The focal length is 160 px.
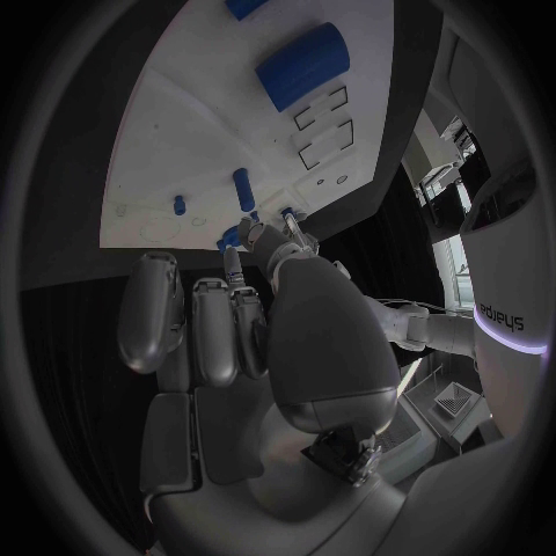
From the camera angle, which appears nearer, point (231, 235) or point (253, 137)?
point (253, 137)

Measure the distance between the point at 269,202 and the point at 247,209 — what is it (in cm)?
10.8

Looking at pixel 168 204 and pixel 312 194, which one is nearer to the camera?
pixel 168 204

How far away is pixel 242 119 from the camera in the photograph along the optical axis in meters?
0.112

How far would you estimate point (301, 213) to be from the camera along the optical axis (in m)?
0.344

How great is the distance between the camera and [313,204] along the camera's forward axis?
0.319 meters

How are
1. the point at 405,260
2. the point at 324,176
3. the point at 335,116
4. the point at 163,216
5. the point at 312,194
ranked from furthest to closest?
the point at 405,260 → the point at 312,194 → the point at 324,176 → the point at 163,216 → the point at 335,116

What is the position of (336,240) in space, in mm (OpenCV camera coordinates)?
(553, -261, 1300)

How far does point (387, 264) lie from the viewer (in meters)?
1.168

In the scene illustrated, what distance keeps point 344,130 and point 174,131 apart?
0.166 m

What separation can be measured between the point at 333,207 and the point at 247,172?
316mm

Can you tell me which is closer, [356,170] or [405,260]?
[356,170]

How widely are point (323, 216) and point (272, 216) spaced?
20.0cm

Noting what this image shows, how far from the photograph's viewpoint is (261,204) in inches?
10.18

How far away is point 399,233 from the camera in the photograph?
110.9 centimetres

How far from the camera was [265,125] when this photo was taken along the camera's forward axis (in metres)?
0.125

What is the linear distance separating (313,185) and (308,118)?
0.432ft

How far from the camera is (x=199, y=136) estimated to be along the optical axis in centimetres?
9.7

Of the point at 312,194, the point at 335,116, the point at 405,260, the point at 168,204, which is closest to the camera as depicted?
the point at 335,116

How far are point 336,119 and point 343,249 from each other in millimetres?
1302

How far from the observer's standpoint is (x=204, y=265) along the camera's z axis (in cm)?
44.1

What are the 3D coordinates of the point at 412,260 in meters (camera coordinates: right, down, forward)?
(1.226, -0.120, 1.047)

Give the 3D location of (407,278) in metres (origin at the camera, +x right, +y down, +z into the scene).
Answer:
(1.177, 0.011, 1.080)
